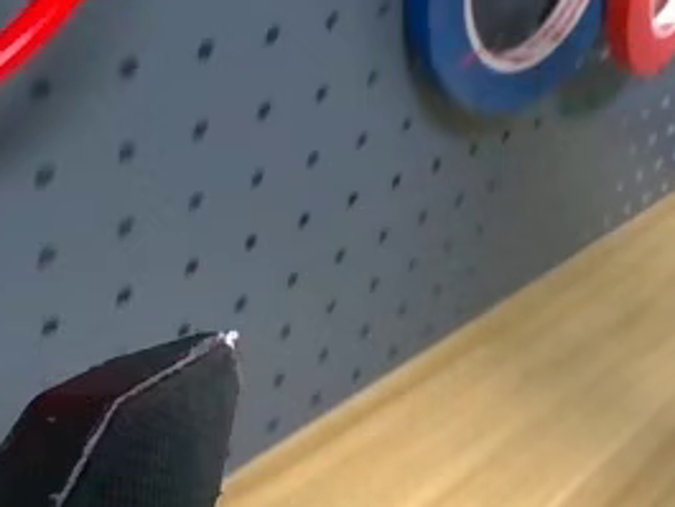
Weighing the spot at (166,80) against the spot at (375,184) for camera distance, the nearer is the spot at (166,80).
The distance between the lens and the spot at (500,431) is 0.43 metres.
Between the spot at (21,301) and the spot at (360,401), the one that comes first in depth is the spot at (21,301).
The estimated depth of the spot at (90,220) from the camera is 0.28 metres.
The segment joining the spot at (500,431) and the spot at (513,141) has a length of 0.13 metres.
